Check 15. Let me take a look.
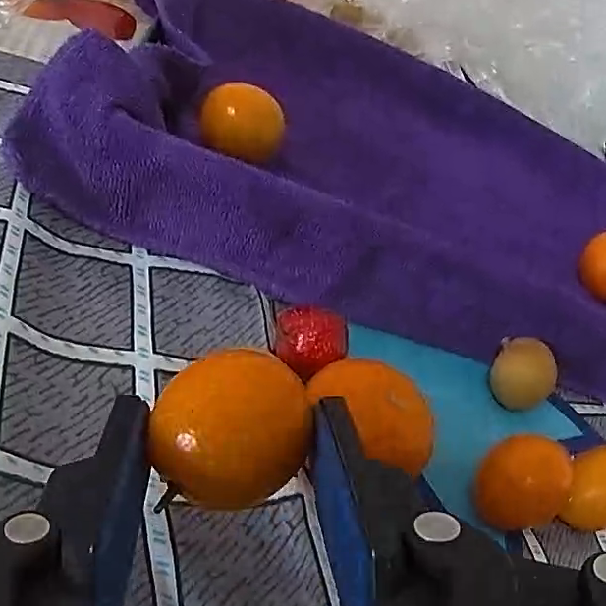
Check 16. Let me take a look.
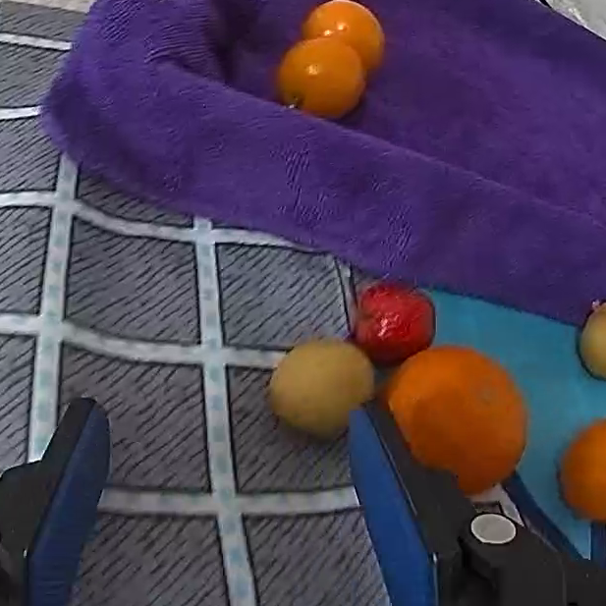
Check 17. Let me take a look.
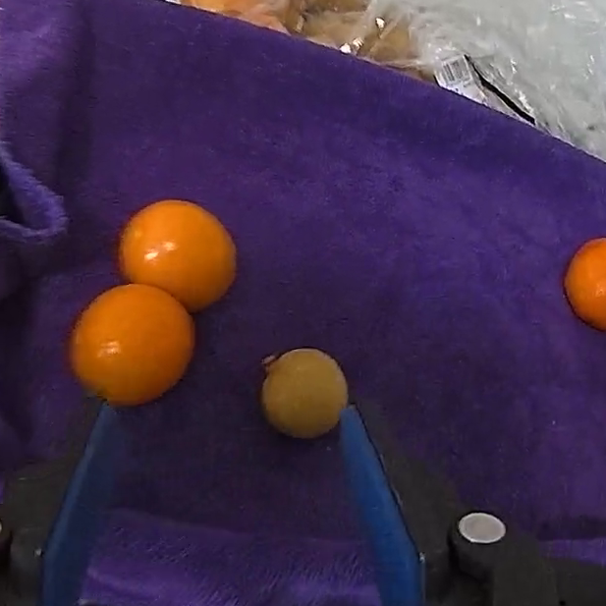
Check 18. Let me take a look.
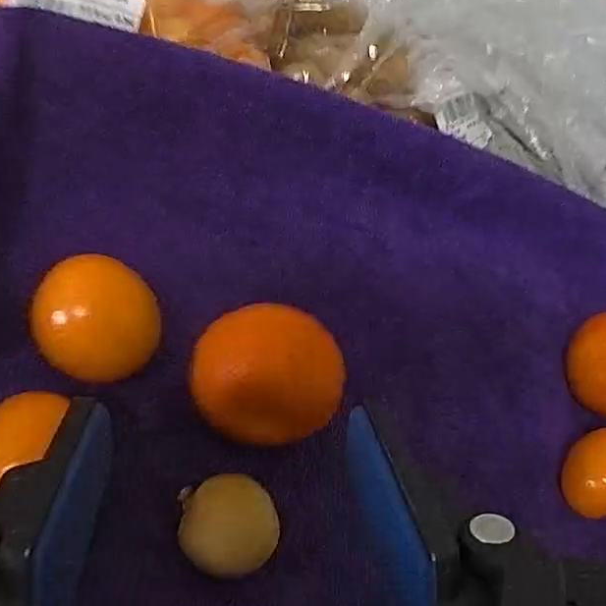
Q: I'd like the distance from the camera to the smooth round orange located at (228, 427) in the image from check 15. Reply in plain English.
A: 10.3 centimetres or so.
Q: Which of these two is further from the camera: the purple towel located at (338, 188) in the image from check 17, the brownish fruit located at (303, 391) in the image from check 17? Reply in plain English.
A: The purple towel, it's more distant.
